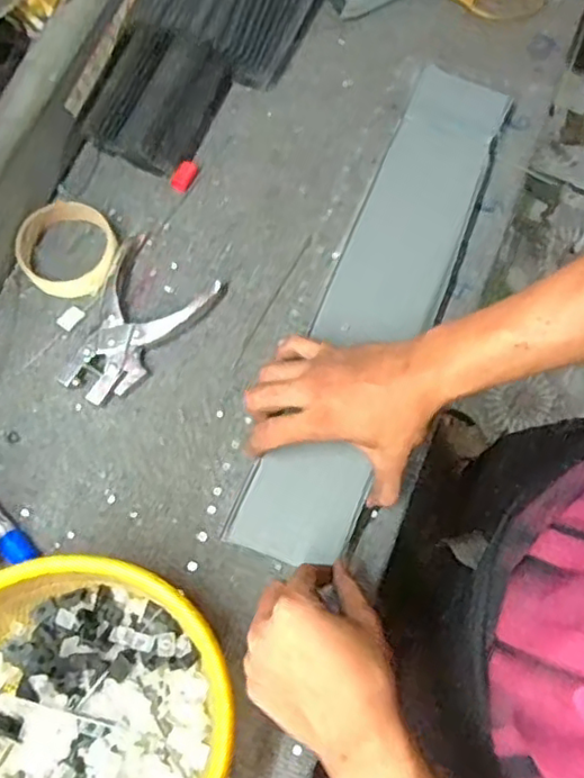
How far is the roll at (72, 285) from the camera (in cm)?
64.0
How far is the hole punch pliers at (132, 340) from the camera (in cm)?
62.5
